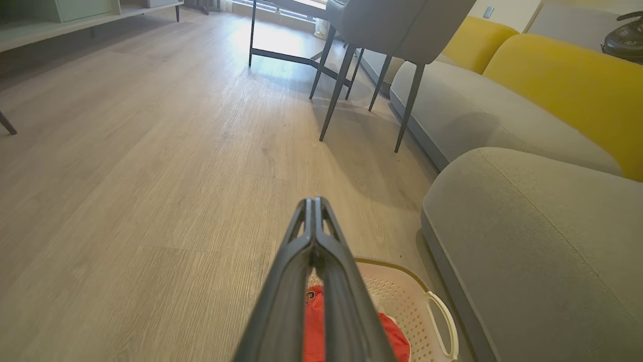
(1) what's the real distance point (x=230, y=27) to point (x=210, y=195)
[feet] Answer in JSON.
Solution: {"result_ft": 7.8}
(2) From where the camera is, is point (x=422, y=305) the more distant one compared to point (x=562, y=58)? Answer in JSON.
Solution: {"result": false}
(3) Of point (x=230, y=27) and point (x=210, y=195), which sits deeper in the scene? Answer in JSON.
Solution: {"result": "point (x=230, y=27)"}
(4) Which is nearest the camera out of point (x=549, y=312) and point (x=297, y=85)? Answer in JSON.
Solution: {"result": "point (x=549, y=312)"}
